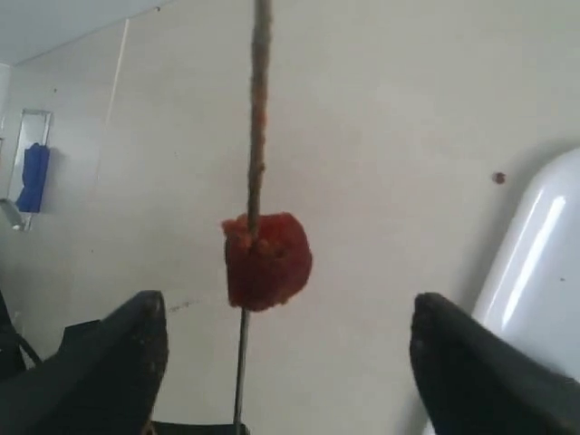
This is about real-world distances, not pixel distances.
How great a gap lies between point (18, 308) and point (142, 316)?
1.099 meters

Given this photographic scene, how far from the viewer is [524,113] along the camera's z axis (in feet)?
0.763

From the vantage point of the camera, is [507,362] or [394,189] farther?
[394,189]

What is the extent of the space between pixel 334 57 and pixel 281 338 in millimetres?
223

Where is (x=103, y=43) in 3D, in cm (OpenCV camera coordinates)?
(-33.9, -28.6, 82.6)

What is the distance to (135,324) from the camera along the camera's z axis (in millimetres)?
97

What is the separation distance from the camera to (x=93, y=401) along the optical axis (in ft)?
0.259

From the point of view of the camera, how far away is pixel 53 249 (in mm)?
872

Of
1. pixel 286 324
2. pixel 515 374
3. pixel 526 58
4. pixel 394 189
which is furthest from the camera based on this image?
pixel 286 324

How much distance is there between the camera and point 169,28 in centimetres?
60.6

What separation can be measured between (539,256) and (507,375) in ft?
0.514

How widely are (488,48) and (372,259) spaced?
0.143 meters

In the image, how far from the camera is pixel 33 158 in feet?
3.404

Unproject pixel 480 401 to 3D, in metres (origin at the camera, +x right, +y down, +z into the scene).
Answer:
(0.035, 0.037, 0.083)

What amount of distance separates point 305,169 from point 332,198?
4.1cm

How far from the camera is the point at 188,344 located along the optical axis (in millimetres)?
450

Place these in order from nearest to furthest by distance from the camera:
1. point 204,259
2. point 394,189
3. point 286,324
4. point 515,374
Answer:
point 515,374 → point 394,189 → point 286,324 → point 204,259

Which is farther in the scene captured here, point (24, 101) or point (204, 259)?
point (24, 101)

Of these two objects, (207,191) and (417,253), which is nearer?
(417,253)

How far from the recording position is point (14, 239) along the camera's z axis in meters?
1.161

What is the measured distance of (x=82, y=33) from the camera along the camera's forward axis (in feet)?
2.901

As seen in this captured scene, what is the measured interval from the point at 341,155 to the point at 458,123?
3.60 inches

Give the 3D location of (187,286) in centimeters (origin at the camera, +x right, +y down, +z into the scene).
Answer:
(-10.7, 9.2, 47.0)
